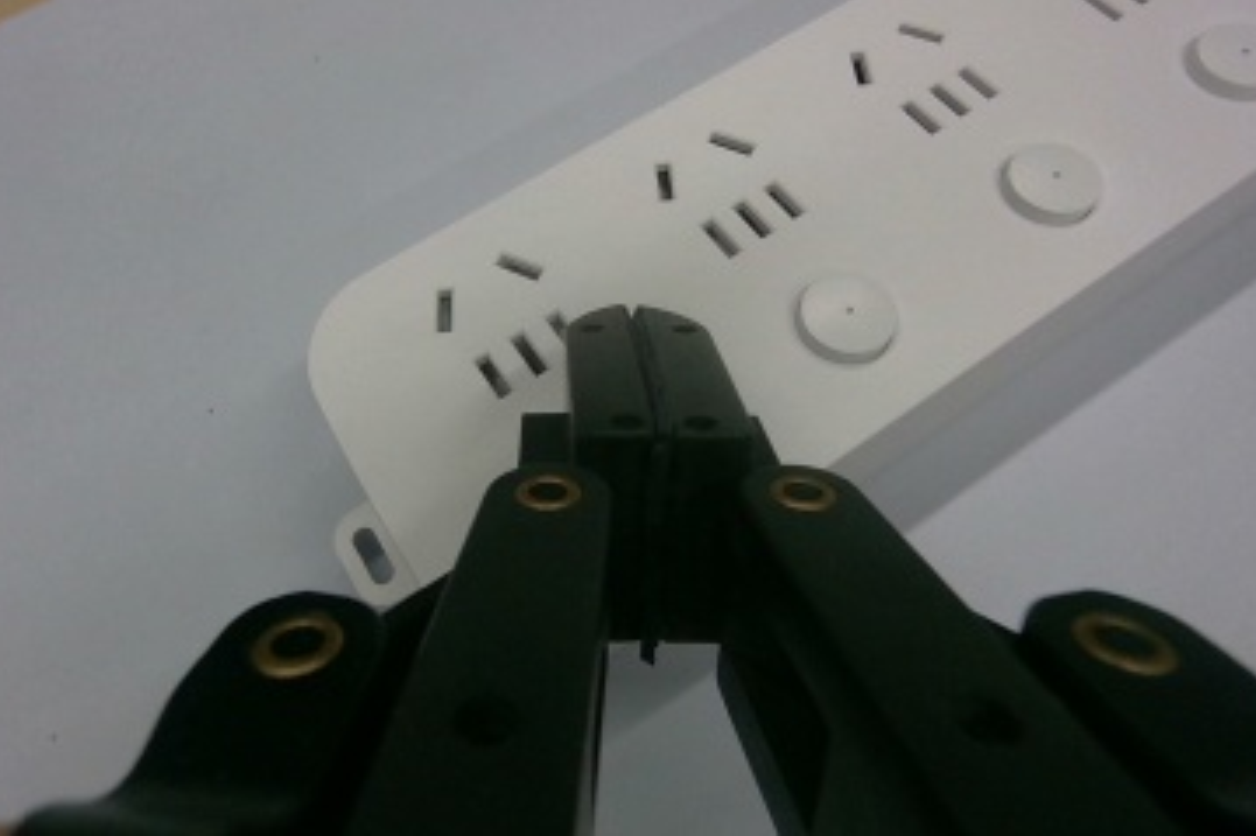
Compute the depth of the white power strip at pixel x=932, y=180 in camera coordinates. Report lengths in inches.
4.8 inches

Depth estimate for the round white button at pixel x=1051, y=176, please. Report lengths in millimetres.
119 millimetres

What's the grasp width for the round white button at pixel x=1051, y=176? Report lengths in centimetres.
1.5 centimetres

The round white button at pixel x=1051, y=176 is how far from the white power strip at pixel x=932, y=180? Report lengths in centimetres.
1.8 centimetres

